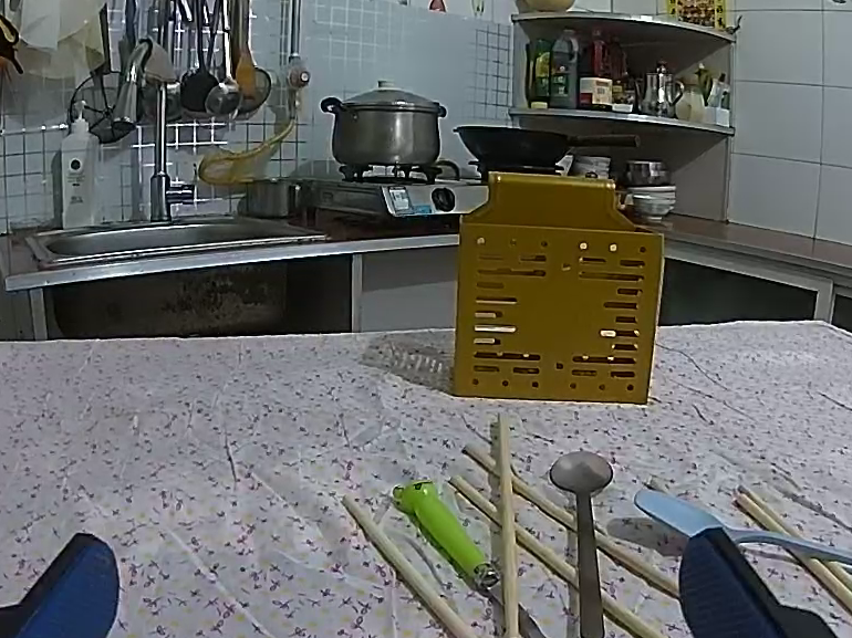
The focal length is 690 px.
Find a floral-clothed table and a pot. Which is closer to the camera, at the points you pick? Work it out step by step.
Floral-clothed table: pixel (131, 441), depth ≈ 41.0 cm
Pot: pixel (383, 131), depth ≈ 144.0 cm
Compare the depths: 41.0 < 144.0
Answer: floral-clothed table
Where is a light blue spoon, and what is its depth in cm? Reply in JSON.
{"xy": [781, 541], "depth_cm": 29.3}
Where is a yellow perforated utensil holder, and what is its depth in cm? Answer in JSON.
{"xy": [557, 297], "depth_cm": 48.9}
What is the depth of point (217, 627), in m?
0.250
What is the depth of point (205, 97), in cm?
143.1
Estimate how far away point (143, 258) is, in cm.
100.9
